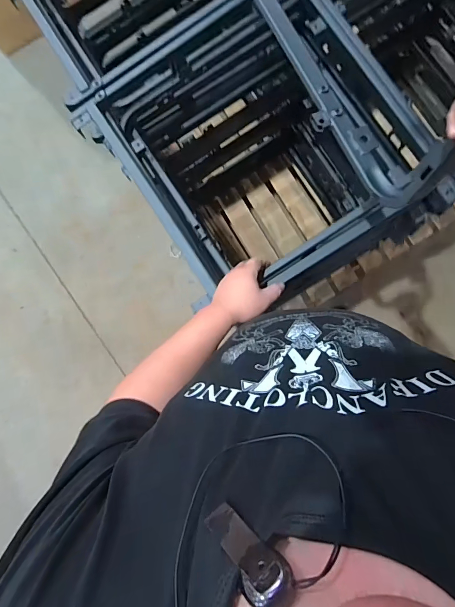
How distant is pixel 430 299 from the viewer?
4.885 feet

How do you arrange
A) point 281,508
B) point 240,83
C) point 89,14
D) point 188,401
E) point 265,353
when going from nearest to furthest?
point 281,508, point 188,401, point 265,353, point 240,83, point 89,14

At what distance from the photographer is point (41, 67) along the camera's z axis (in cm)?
167.9

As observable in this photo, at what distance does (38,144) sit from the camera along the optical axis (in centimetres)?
174.5

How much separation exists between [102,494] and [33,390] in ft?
4.733

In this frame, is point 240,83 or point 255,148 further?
point 255,148

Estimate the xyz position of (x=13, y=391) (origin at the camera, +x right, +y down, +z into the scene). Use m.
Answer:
(-0.882, 0.363, 1.487)

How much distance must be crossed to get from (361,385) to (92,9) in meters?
1.350

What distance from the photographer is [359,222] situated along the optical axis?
666 millimetres

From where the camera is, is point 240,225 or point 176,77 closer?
point 176,77

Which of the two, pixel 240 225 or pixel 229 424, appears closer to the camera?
pixel 229 424

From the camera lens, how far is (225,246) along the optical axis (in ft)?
4.687

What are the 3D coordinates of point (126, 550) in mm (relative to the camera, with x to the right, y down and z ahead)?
(-62, 153, 222)

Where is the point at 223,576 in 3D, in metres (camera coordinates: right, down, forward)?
(-0.002, 0.139, 0.183)

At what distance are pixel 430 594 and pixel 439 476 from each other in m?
0.063

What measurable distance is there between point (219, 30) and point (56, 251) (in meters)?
1.247

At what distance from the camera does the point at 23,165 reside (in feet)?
5.733

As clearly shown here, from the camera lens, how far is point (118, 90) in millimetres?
735

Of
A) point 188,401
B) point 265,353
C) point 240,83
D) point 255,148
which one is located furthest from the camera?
point 255,148

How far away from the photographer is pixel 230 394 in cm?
31.7

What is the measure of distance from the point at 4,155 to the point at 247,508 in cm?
208.9

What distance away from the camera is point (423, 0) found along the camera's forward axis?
1.135 m

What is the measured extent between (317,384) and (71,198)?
1715mm
